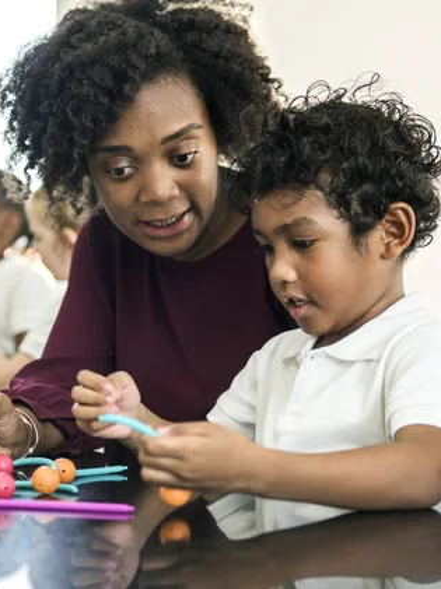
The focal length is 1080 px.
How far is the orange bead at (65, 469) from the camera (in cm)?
100.9
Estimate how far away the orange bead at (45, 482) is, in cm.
95.7
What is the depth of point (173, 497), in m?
0.82
